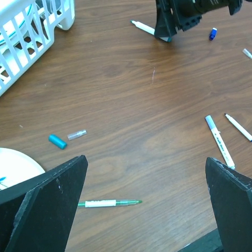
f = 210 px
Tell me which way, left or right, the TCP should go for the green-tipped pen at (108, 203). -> left
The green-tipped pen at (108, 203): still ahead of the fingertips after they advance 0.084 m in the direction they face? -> no
